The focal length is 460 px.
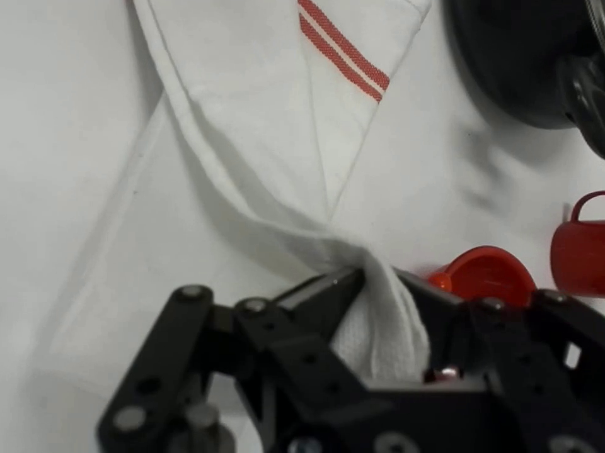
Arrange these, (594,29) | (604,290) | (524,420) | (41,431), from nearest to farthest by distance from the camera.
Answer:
(524,420) < (41,431) < (594,29) < (604,290)

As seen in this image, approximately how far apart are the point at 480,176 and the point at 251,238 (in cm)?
26.7

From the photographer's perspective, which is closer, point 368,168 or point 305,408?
point 305,408

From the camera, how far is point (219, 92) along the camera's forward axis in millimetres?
254

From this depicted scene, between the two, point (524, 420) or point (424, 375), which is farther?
point (424, 375)

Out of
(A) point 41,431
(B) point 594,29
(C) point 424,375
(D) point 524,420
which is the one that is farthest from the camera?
(B) point 594,29

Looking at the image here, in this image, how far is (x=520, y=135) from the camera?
1.579 ft

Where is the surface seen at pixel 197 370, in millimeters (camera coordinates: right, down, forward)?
(-23, 32, 100)

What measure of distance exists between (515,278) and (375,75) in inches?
7.38

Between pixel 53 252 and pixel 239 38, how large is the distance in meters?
0.156

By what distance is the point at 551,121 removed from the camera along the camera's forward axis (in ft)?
1.423

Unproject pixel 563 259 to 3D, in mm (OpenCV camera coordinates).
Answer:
(275, 35, 510)

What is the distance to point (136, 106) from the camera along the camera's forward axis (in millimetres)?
236

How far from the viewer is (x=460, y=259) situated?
329 mm

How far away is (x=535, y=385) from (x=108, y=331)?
0.194m

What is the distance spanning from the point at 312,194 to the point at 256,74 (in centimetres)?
7.8

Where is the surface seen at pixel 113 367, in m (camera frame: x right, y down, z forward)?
(-0.093, 0.070, 0.222)

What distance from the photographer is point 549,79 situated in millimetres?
383

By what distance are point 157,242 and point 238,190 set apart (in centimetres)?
5.2

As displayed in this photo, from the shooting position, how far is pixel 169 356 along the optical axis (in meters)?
0.098

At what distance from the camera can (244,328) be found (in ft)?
0.366

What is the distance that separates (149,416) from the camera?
0.273 ft

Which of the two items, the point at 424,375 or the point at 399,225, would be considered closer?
the point at 424,375
